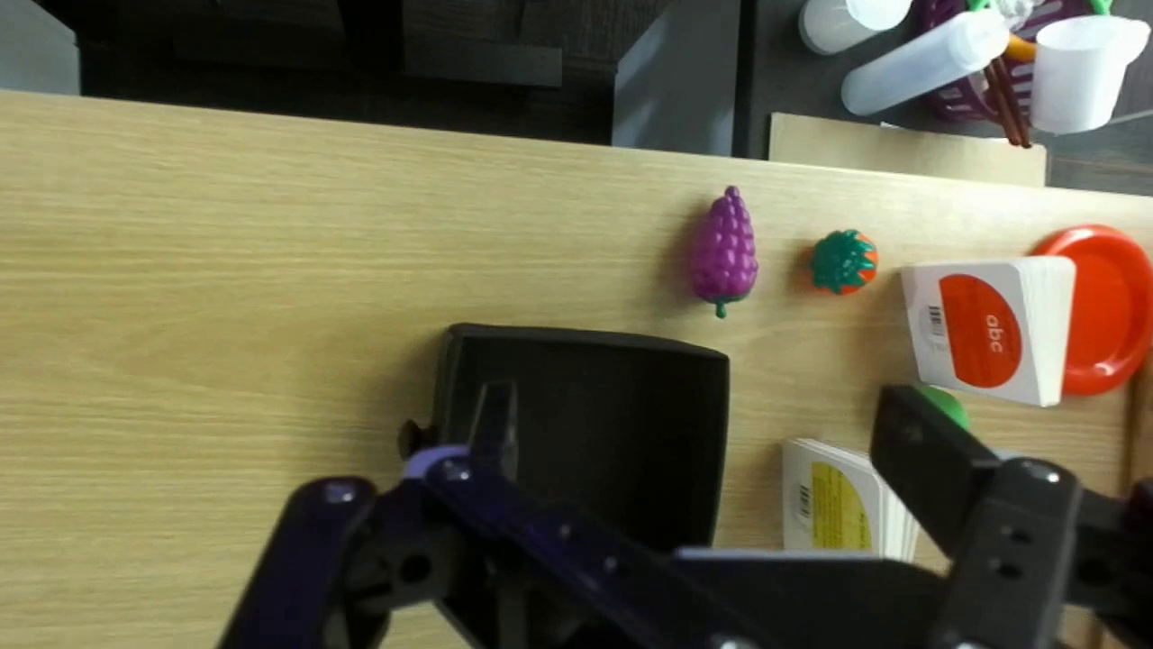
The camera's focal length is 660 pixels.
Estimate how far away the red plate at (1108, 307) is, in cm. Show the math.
Physical span ~ 13.9 cm
Opposite edges: (1084, 225), (1121, 384)
Apparent span = sqrt((1121 - 1084)**2 + (384 - 225)**2) = 163 px
Distance = focal length * physical span / apparent span = 660 * 13.9 / 163 = 56.3 cm
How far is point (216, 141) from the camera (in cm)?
38.4
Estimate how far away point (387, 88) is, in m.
1.173
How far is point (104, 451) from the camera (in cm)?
38.0
